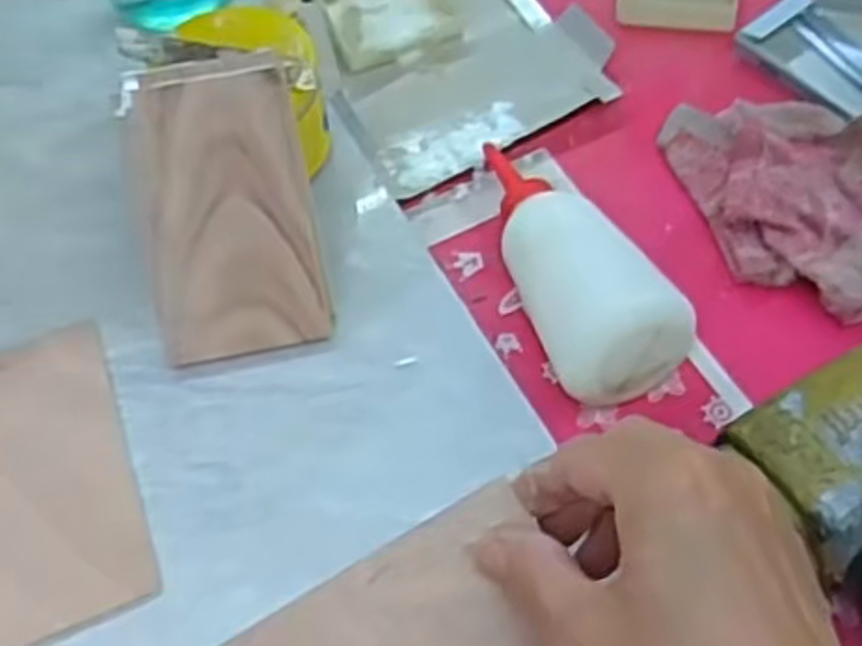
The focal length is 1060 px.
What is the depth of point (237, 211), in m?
0.474
